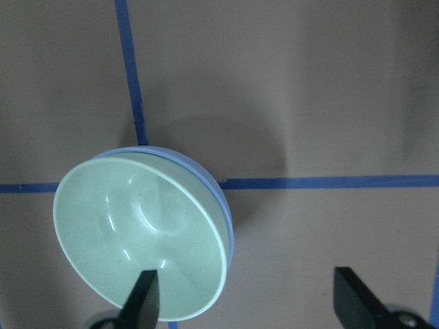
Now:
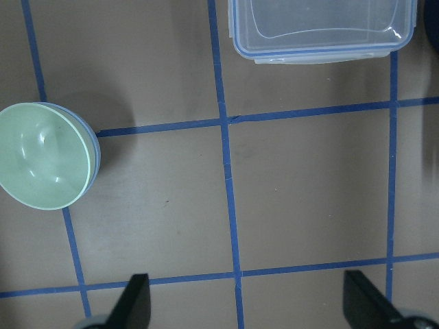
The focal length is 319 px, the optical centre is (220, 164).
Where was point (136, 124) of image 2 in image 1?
[290, 173]
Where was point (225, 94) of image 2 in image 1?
out of view
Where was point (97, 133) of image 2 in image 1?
[223, 184]
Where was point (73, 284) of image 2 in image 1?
out of view
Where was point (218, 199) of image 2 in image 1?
[416, 304]
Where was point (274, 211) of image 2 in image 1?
out of view
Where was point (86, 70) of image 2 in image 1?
[211, 79]
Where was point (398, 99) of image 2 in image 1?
out of view
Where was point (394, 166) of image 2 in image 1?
out of view
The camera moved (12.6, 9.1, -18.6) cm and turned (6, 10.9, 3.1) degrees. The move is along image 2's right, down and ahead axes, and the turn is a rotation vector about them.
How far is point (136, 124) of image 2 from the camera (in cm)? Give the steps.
Match in image 1: (290, 173)
Lens distortion: small
Corrected for the turn = (290, 173) rotated by (-6, -10.9, -3.1) degrees = (230, 204)
Parallax in x = 230 − 136 = 94 px
Pixels from centre = 230 − 220 = 10 px
Depth = (focal length × move right − pixels from centre × move ahead) / parallax = (319 × 12.6 − 10 × (-18.6)) / 94 = (4019.4 − (-186)) / 94 = 4205.4 / 94 = 44.7 cm
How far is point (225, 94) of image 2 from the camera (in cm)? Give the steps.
Match in image 1: out of view, so can't triangulate
Estimated depth ≈ 44.1 cm
